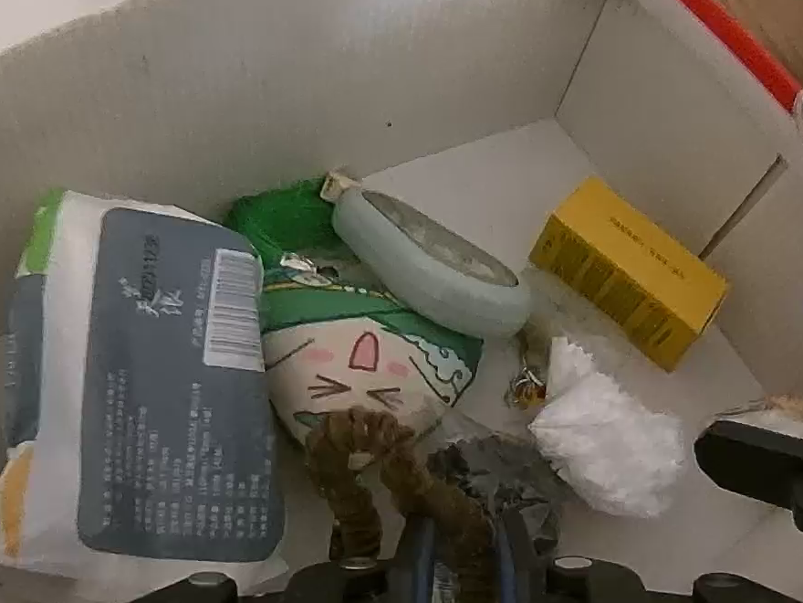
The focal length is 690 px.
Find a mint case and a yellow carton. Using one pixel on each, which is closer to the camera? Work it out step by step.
Mint case: at (434, 261), depth ~ 19.7 cm
Yellow carton: at (627, 288), depth ~ 23.9 cm
Depths: 19.7 < 23.9
Closer to the camera: mint case
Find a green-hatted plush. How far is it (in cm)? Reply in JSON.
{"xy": [362, 360], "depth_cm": 18.6}
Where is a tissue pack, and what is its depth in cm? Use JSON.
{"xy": [152, 380], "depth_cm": 15.5}
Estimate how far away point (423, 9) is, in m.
0.20
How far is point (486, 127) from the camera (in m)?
0.28
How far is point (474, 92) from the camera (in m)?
0.25
